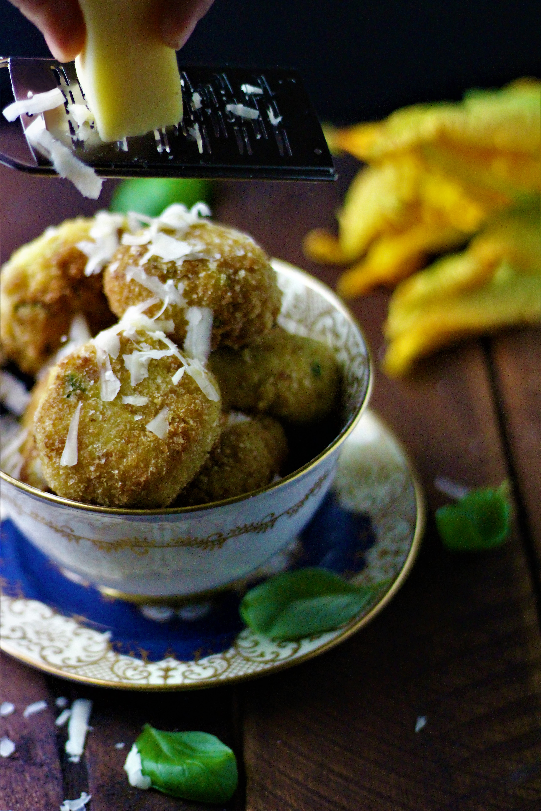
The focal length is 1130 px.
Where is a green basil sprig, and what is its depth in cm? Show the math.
Position in the image: (302, 603)
Endpoints: (241, 612), (382, 585)
Apparent size = sqrt((382 - 241)^2 + (612 - 585)^2) = 144 px
True size: about 3.9 cm
Depth = focal length * true size / apparent size = 1130 * 3.9 / 144 = 30.6 cm
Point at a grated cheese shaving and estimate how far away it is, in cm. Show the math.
Position in the image: (64, 160)
Endpoints: (30, 126), (99, 195)
Apparent size = sqrt((99 - 30)^2 + (195 - 126)^2) = 98 px
True size: about 2.4 cm
Depth = focal length * true size / apparent size = 1130 * 2.4 / 98 = 27.7 cm
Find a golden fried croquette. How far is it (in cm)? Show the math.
Position in the image: (123, 427)
Endpoints: (36, 439), (219, 412)
Apparent size = sqrt((219 - 36)^2 + (439 - 412)^2) = 185 px
True size: about 4.6 cm
Depth = focal length * true size / apparent size = 1130 * 4.6 / 185 = 28.1 cm
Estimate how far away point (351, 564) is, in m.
0.325
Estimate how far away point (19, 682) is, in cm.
30.3
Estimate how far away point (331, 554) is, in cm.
33.1
